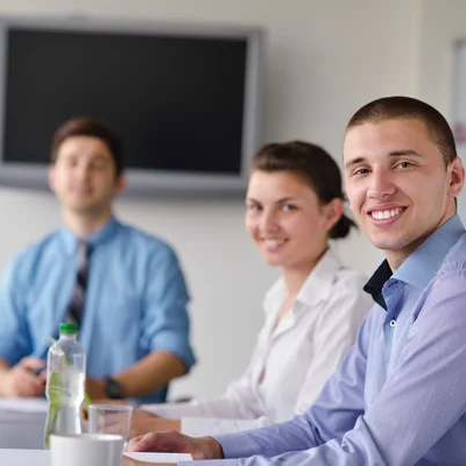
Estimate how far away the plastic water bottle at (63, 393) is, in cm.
279.4
